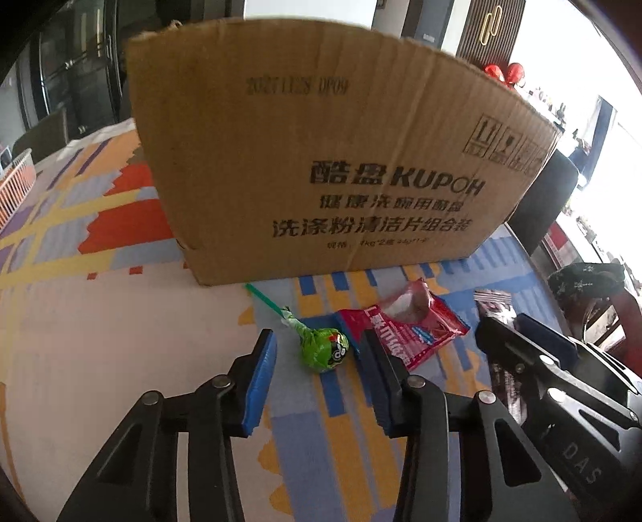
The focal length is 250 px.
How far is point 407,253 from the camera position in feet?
0.553

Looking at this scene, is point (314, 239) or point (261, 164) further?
point (314, 239)

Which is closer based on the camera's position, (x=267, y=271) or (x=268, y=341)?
(x=268, y=341)

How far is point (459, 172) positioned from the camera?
0.341ft

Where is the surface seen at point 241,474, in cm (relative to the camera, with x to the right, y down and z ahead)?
(-4.1, 10.7, 9.4)

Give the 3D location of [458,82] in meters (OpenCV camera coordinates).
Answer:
(0.053, -0.072, 0.061)

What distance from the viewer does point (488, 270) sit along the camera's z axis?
201 millimetres

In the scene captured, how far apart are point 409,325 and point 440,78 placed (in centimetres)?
13.2

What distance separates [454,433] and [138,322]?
221 millimetres

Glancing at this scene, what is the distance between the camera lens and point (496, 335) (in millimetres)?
97

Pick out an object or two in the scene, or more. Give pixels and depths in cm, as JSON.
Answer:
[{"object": "green lollipop", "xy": [324, 348], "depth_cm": 12.0}, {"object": "red packet", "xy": [417, 325], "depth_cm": 14.3}]

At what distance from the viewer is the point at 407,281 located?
0.180m

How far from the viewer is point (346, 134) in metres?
0.081

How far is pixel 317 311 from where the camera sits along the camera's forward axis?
157 mm

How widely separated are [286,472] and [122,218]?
251 millimetres

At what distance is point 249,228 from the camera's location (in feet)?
0.379

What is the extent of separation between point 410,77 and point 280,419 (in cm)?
16.6

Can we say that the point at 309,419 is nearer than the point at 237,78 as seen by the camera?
No
